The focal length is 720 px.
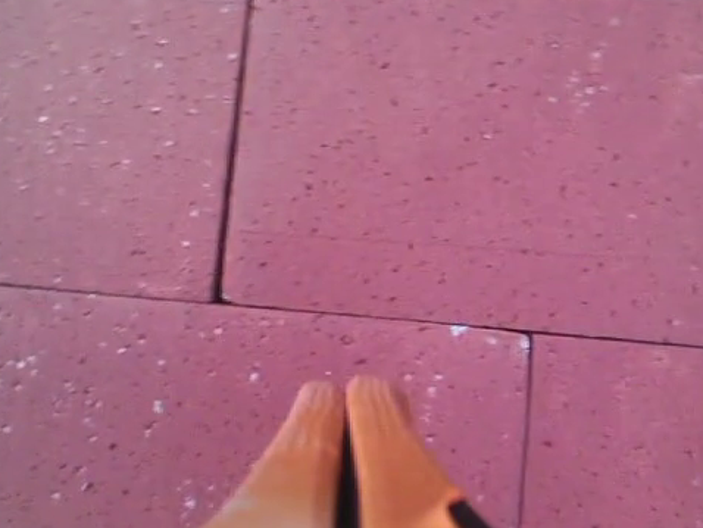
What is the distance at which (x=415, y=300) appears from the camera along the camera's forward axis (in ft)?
0.838

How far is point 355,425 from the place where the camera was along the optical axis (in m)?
0.099

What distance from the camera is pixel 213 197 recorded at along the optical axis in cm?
26.5

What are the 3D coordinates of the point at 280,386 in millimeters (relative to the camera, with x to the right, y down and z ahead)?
(-25, 43, 259)

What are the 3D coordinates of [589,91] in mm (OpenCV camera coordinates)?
(82, -60, 250)

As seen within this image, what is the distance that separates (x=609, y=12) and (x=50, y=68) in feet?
0.671

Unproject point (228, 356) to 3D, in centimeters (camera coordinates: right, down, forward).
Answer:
(-4.4, 3.3, 26.1)

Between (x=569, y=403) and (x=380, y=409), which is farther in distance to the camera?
(x=569, y=403)

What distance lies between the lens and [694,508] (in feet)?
0.801

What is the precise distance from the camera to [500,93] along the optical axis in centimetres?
25.4

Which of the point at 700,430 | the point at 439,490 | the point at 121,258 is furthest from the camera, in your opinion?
the point at 121,258

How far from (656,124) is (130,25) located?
0.633ft

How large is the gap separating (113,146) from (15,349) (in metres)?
0.083

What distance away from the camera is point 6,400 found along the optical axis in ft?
0.889

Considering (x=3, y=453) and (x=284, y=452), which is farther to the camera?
(x=3, y=453)

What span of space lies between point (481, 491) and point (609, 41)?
0.161 metres

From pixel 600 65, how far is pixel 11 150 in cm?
21.8

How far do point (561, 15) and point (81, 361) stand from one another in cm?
21.2

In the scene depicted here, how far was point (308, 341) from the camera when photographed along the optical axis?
258 mm

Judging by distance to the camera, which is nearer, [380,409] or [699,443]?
[380,409]

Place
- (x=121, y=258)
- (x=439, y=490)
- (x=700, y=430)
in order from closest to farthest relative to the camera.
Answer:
(x=439, y=490), (x=700, y=430), (x=121, y=258)

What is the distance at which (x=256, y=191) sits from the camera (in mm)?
263

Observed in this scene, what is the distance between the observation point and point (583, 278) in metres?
0.249
